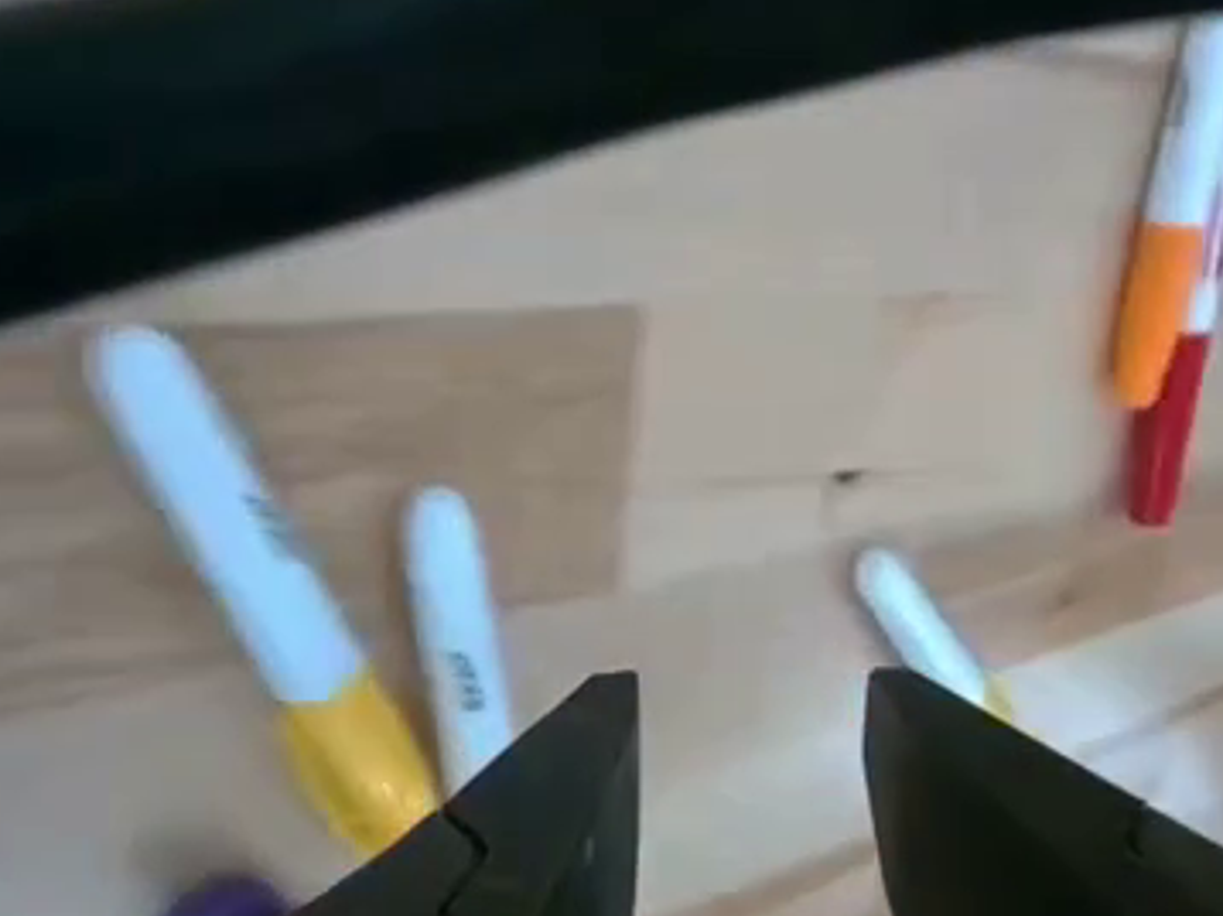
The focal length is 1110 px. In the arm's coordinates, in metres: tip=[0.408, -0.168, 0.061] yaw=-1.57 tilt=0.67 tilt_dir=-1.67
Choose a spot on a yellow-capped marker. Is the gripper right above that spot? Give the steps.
Yellow-capped marker: pixel (264, 606)
Spot straight below the gripper: (471, 538)
Gap right in the picture ~ -0.029 m
Gap up in the picture ~ -0.001 m
Picture right, in the arm's axes = (cos(yaw), sin(yaw)) = (cos(-1.57), sin(-1.57)) = (0.001, -1.000)
Picture up, in the arm's axes = (-sin(yaw), cos(yaw)) = (1.000, 0.001)
Move = gap right * picture right + gap up * picture up = -0.029 * (0.001, -1.000) + (-0.001) * (1.000, 0.001) = (-0.001, 0.029) m
Target = tip + move = (0.408, -0.168) + (-0.001, 0.029) = (0.407, -0.139) m
Distance to move = sqrt((-0.001)**2 + 0.029**2) = 0.029 m
Lined up (within 0.02 m)? 0.029 >= 0.02, so no
